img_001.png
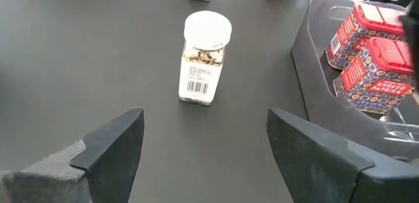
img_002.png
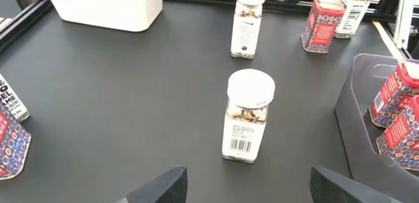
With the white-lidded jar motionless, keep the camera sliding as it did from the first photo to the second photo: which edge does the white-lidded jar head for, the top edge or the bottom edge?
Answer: The bottom edge
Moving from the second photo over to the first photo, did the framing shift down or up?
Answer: Down
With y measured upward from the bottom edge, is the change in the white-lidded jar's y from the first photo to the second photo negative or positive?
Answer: Negative
